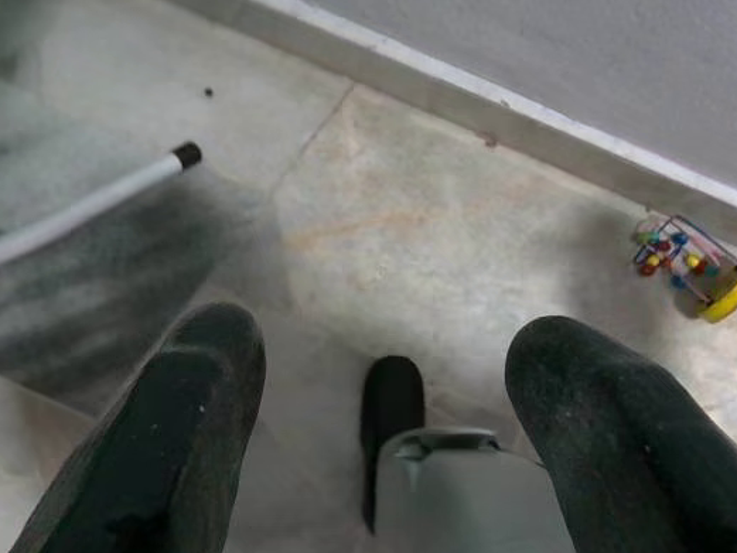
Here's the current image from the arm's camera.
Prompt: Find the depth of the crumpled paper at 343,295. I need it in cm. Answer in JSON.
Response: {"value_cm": null}

